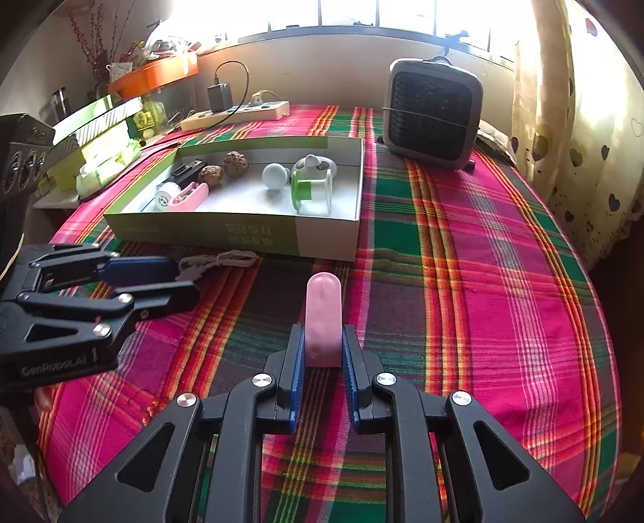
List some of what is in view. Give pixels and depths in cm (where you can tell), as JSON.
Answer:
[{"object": "bundled white USB cable", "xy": [217, 261]}, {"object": "shallow green-and-white box", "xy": [330, 237], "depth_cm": 15.3}, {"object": "curtain", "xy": [563, 100]}, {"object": "black charger", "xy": [219, 98], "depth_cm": 40.5}, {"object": "pink clip", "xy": [323, 317], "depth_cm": 11.7}, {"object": "grey fan heater", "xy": [432, 114], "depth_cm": 21.6}]

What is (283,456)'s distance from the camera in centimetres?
9.2

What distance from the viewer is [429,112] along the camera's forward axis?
216mm

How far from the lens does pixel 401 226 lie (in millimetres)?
191

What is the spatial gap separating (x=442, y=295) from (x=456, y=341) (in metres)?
0.033

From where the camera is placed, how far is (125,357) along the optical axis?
0.120 m

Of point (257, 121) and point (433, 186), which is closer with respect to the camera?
point (433, 186)

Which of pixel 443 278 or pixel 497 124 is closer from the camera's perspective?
pixel 443 278

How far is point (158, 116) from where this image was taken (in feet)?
1.506

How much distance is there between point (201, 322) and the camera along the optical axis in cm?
14.0

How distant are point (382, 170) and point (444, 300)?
0.173 m

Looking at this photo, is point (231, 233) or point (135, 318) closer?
point (135, 318)

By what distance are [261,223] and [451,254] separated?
0.140m

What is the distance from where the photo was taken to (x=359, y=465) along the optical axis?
0.088m

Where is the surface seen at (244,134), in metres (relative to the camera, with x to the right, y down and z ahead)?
(-0.127, -0.227, 0.357)

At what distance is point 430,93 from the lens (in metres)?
0.200

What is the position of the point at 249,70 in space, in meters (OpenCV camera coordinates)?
(-0.192, -0.541, 0.489)

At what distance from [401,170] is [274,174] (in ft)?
0.469
